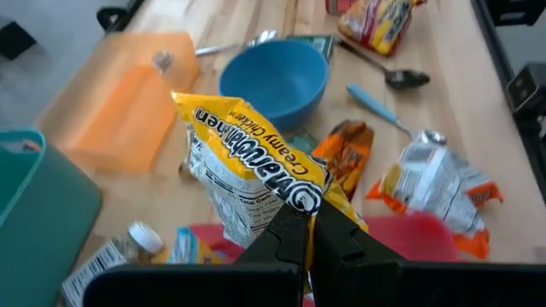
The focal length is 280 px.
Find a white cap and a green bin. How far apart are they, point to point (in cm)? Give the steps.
White cap: at (142, 234), depth ≈ 31.6 cm
Green bin: at (49, 195), depth ≈ 30.9 cm
Difference in the image plane ≈ 11.2 cm
Depth difference = 31.6 - 30.9 = 0.7 cm
Total distance = √(difference in the image plane² + depth difference²) = √(11.2² + 0.7²) = 11.2 cm
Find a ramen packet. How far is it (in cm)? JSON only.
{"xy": [374, 22], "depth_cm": 43.1}
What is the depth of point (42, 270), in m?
0.31
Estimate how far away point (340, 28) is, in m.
0.47
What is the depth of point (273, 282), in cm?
3.6
